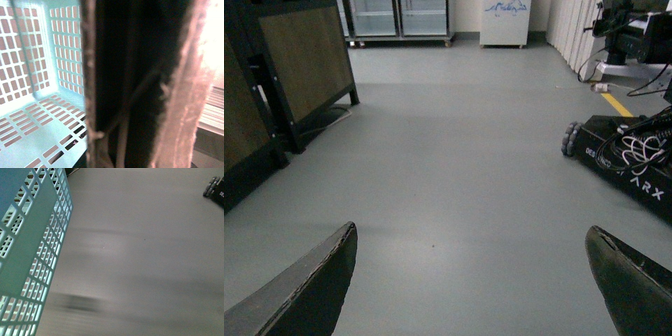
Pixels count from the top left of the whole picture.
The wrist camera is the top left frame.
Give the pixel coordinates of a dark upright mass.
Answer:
(140, 84)

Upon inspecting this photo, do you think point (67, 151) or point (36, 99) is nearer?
point (67, 151)

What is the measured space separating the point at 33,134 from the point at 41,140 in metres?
0.021

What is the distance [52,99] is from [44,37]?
0.135 m

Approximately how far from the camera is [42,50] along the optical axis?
0.982 feet

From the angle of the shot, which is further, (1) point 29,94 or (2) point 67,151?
(1) point 29,94

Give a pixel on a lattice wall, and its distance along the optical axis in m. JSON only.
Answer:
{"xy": [42, 52], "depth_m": 0.301}

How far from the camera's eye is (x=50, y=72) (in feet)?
1.073

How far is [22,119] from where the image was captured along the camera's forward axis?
0.868 ft

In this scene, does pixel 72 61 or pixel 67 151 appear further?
pixel 72 61

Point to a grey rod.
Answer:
(25, 52)

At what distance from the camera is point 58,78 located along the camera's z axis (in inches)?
13.30

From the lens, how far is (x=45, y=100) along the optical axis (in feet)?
1.039

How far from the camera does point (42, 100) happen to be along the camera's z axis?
1.033ft

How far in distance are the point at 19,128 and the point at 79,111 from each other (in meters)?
0.109

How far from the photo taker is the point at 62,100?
321mm

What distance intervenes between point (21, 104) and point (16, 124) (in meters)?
0.055

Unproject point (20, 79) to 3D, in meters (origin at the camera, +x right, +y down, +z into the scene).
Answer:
(-0.189, -0.013, 0.286)

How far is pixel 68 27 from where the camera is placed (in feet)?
0.879

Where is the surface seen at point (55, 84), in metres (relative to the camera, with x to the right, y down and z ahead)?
(-0.138, -0.003, 0.342)
